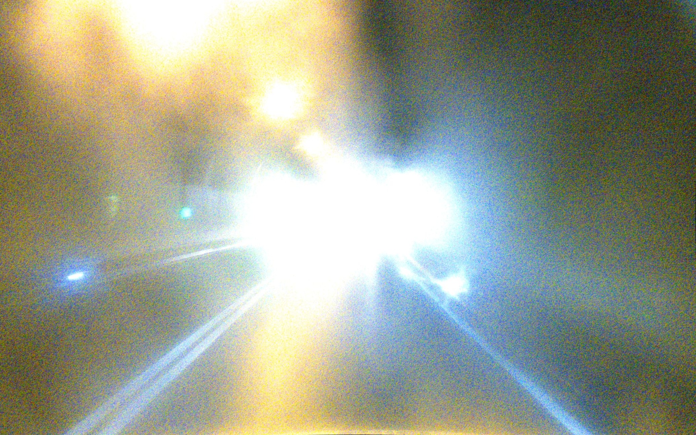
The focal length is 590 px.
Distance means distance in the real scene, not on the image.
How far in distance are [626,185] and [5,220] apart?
450 inches

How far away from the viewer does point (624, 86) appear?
723 cm

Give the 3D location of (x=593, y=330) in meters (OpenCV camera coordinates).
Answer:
(2.87, 1.32, 7.01)

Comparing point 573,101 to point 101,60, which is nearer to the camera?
point 573,101

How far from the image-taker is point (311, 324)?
8.19m

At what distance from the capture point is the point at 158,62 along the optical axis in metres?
14.1

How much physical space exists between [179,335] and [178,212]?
17.3 metres

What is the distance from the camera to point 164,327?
788cm

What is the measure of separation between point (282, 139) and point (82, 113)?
1447 cm

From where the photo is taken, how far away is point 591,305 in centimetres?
795

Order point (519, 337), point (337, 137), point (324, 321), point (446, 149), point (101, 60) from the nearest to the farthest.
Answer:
1. point (519, 337)
2. point (324, 321)
3. point (101, 60)
4. point (446, 149)
5. point (337, 137)

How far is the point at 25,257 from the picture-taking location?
491 inches

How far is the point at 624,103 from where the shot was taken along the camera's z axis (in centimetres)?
734

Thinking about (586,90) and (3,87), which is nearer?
(586,90)

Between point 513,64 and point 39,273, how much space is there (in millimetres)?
10778

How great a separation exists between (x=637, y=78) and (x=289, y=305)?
6015 millimetres

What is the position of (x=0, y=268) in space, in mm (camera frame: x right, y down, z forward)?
(-7033, 1034, 11645)

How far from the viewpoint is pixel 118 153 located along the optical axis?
17.6 m

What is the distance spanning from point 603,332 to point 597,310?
0.90 meters

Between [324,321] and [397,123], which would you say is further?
[397,123]

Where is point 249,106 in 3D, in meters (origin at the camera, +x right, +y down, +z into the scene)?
(-3.59, -3.52, 20.16)

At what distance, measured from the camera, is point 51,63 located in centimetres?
1272

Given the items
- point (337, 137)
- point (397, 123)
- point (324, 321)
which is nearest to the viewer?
point (324, 321)
